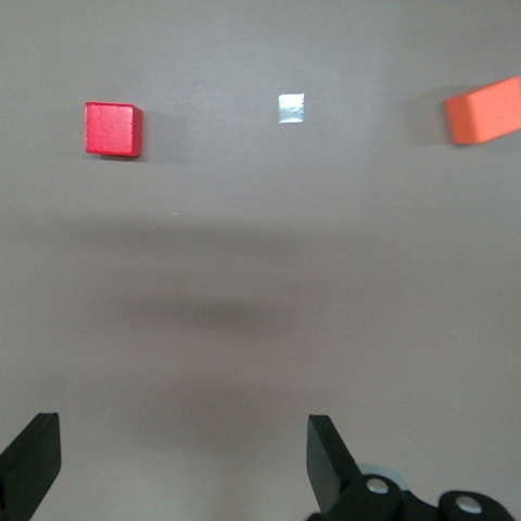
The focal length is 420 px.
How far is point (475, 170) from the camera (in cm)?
46.8
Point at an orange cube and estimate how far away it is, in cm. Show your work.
Pixel: (486, 113)
Endpoints: (480, 88), (496, 137)
Size in the image = sqrt((496 - 480)^2 + (137 - 88)^2) = 52 px
Actual size ≈ 5.1 cm
Distance from the camera = focal length * actual size / size in the image = 420 * 5.1 / 52 = 41.2 cm
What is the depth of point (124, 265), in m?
0.51
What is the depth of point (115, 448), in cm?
57.3
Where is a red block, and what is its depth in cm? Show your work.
Pixel: (113, 124)
Endpoints: (85, 128), (141, 130)
Size in the image = sqrt((141 - 85)^2 + (130 - 128)^2) = 56 px
Actual size ≈ 5.7 cm
Distance from the camera = focal length * actual size / size in the image = 420 * 5.7 / 56 = 42.8 cm
